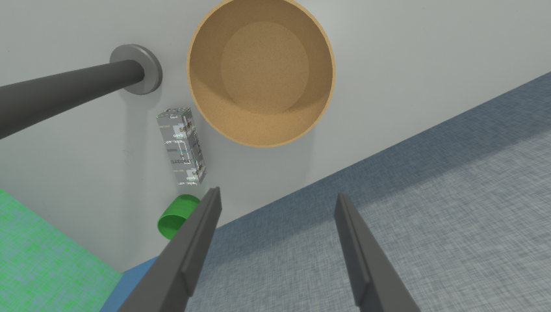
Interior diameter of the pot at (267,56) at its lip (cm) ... 22.2
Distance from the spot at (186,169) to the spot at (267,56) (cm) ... 28.2
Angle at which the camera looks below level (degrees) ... 62
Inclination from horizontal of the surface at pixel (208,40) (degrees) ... 73
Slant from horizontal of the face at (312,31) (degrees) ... 76
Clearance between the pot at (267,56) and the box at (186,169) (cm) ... 6.0
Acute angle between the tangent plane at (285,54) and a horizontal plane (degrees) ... 0
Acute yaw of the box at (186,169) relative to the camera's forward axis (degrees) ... 8
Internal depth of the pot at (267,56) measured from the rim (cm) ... 9.0
